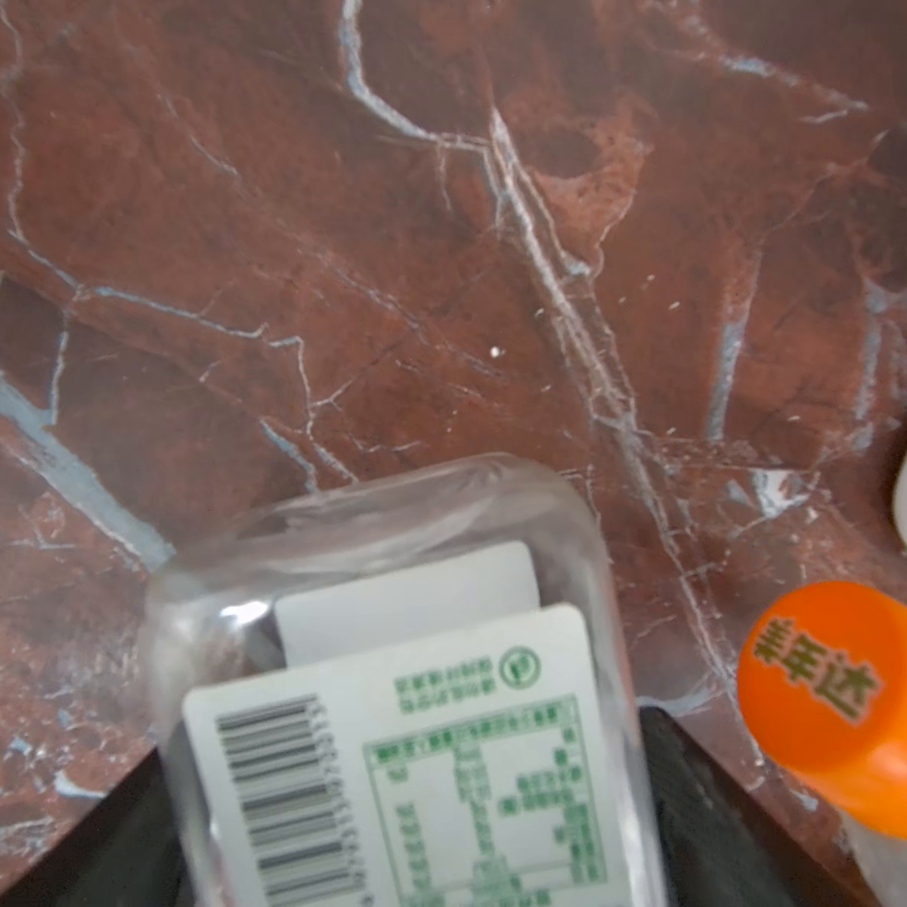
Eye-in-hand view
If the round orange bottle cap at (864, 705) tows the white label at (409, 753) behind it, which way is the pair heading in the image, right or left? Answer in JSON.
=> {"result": "right"}
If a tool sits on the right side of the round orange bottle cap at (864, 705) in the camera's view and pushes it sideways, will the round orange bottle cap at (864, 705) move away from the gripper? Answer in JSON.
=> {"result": "no"}
